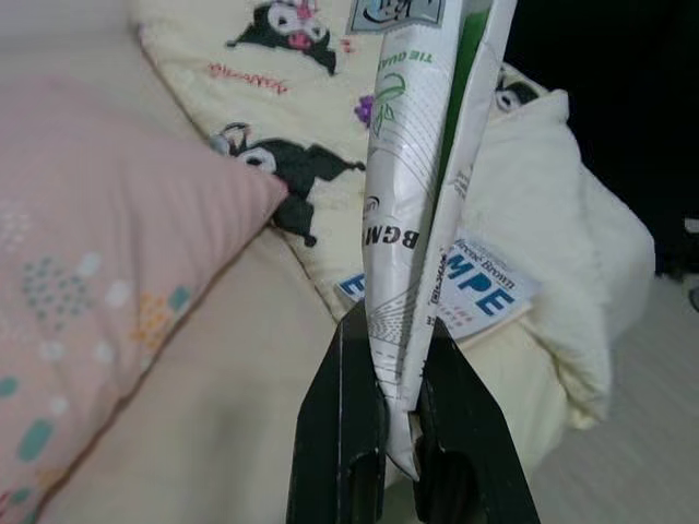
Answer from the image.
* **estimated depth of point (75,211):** 0.45 meters.
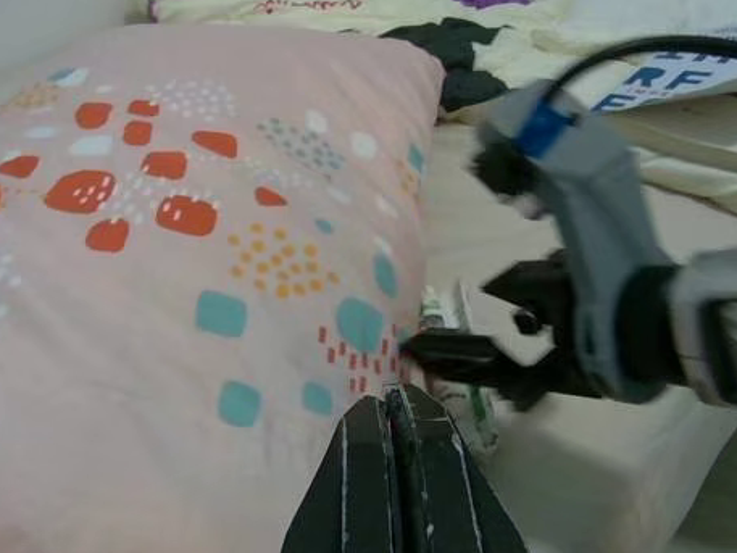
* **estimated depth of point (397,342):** 0.35 meters.
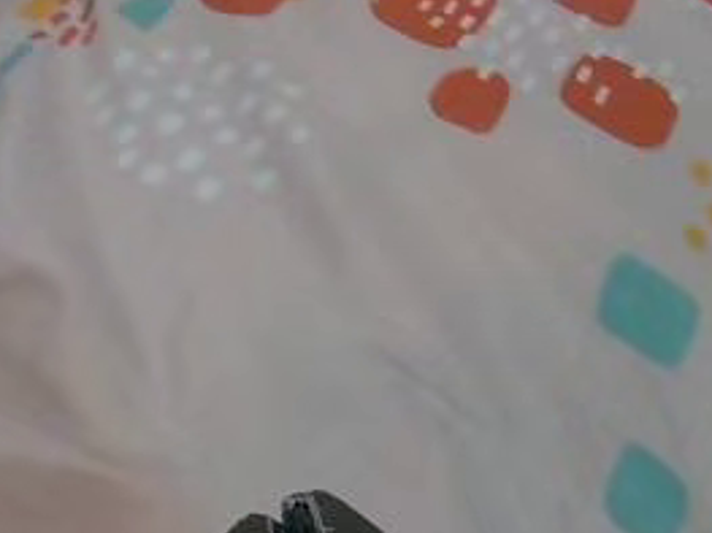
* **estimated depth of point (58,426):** 0.23 meters.
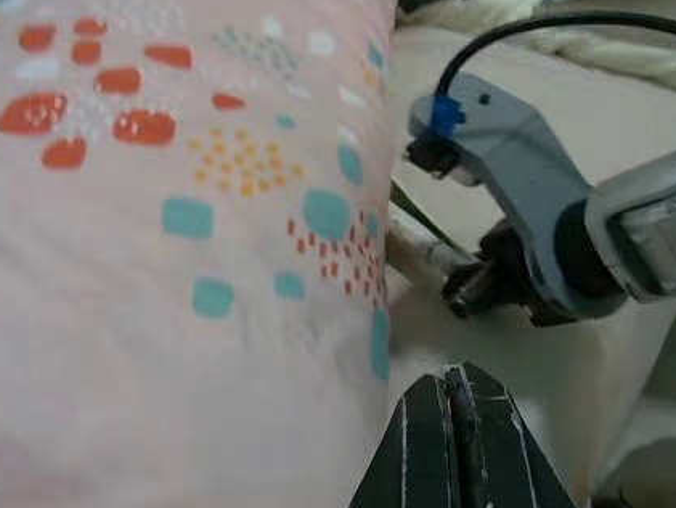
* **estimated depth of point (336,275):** 0.33 meters.
